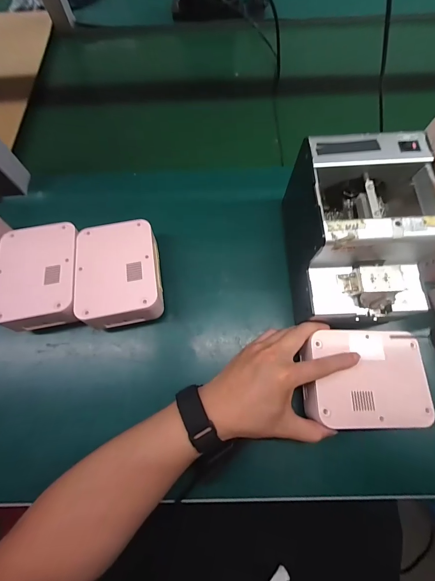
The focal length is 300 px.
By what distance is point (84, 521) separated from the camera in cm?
28.1

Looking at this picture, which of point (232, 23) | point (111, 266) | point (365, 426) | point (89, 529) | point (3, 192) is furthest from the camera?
point (232, 23)

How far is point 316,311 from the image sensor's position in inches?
12.68

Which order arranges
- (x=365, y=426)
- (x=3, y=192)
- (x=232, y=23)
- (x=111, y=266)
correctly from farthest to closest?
(x=232, y=23) → (x=3, y=192) → (x=111, y=266) → (x=365, y=426)

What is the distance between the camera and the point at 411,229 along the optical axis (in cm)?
27.1

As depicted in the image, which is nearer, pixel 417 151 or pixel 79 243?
pixel 417 151

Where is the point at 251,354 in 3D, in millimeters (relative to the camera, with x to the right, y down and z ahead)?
(36, 65, 321)

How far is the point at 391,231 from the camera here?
0.890ft

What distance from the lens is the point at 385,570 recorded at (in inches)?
15.78

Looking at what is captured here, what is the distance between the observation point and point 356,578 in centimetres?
39.9

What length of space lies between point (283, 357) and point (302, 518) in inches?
10.83

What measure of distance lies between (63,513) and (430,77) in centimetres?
97.4

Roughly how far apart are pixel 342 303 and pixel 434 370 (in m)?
0.205

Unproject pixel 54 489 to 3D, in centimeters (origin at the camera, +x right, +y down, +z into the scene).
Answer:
(-15.7, 18.9, 30.4)

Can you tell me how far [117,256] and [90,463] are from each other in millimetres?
222

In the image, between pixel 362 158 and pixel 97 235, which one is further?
pixel 97 235

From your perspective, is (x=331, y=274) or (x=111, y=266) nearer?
(x=331, y=274)

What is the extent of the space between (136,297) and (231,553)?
0.347 metres

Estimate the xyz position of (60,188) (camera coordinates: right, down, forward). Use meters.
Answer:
(-0.256, -0.168, 0.470)

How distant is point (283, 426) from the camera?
12.17 inches

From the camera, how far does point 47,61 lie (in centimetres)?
57.6

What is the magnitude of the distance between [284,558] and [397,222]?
439 mm

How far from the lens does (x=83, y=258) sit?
1.232 ft
